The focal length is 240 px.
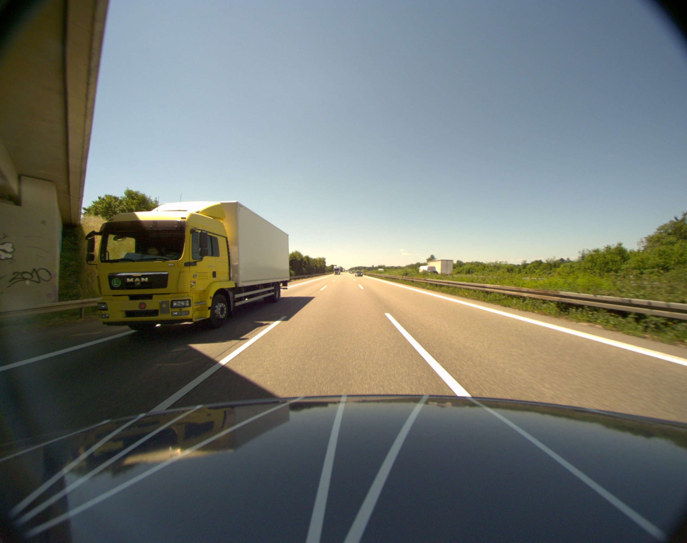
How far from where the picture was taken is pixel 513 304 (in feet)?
30.3

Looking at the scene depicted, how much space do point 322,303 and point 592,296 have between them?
9.88 metres

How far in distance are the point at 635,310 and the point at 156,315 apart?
1105 cm

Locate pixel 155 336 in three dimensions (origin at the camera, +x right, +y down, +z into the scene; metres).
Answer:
(-5.25, 1.73, 6.71)

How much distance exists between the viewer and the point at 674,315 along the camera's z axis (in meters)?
4.63

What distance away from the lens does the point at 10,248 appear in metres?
9.54

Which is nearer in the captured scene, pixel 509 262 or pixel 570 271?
pixel 570 271

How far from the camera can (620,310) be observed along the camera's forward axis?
564cm

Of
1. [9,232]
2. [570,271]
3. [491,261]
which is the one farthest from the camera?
[491,261]

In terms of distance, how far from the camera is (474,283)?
1279 cm

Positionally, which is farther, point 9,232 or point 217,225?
point 9,232

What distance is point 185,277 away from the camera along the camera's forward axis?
5821mm

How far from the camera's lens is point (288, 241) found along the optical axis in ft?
50.3

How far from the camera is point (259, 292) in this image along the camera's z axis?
1024cm

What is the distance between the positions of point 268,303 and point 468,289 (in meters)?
10.5

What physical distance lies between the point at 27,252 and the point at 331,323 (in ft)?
43.5

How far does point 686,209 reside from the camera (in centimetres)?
4219

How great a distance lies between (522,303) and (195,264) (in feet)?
36.3

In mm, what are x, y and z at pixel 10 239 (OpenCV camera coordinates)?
(-13218, -1354, 9537)

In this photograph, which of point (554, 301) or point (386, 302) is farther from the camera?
point (386, 302)

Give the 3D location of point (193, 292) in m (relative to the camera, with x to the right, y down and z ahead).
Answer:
(-3.76, 0.45, 5.97)

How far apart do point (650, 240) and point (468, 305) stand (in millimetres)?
70497

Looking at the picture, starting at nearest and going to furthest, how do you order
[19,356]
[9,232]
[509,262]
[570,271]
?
1. [19,356]
2. [9,232]
3. [570,271]
4. [509,262]
